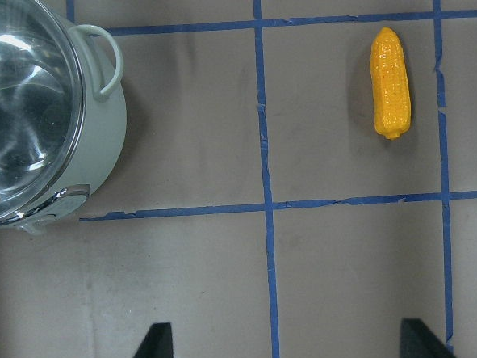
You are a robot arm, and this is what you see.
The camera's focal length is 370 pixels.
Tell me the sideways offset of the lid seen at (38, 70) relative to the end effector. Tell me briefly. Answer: 24.1 centimeters left, more or less.
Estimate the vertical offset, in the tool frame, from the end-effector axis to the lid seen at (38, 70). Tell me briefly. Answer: The lid seen at (38, 70) is 16.6 centimeters up.
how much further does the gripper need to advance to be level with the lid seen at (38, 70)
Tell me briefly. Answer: About 24.7 centimeters along the axis.
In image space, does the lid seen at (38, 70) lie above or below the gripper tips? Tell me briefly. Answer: In the photo, the lid seen at (38, 70) is above the gripper tips.
